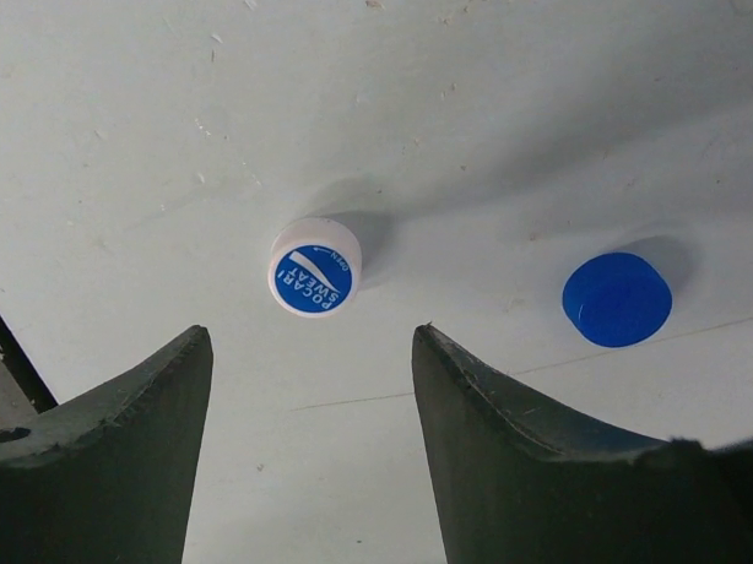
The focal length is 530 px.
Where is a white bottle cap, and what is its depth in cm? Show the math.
Position in the image: (317, 250)
Edges: (315, 217), (315, 316)
Size in the image = 316 - 217 = 99 px
Physical size: about 3.2 cm
Depth = focal length * physical size / size in the image = 530 * 3.2 / 99 = 17.1 cm
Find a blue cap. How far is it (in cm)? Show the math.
Position in the image: (616, 301)
Edges: (585, 262), (648, 336)
Size in the image = sqrt((648 - 585)^2 + (336 - 262)^2) = 97 px
Physical size: about 3.1 cm
Depth = focal length * physical size / size in the image = 530 * 3.1 / 97 = 16.9 cm
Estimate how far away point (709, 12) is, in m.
0.137
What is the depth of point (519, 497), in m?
0.068
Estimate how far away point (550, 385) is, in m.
0.198
